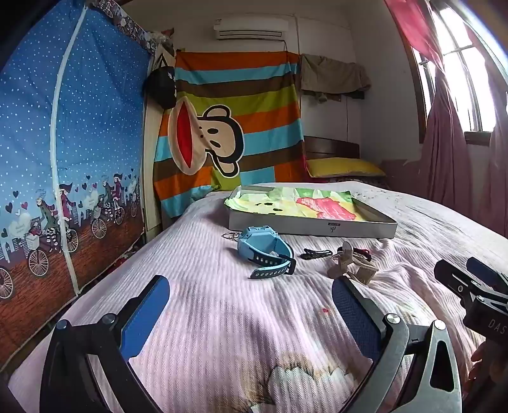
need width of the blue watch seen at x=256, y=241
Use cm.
Around 6.4 centimetres, I'd say.

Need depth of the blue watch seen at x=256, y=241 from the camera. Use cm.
The blue watch seen at x=256, y=241 sits about 25.1 centimetres away.

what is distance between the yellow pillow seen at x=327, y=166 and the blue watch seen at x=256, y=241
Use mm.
roughly 1337 millimetres

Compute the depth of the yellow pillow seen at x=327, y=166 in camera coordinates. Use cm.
That's 137.4 centimetres.

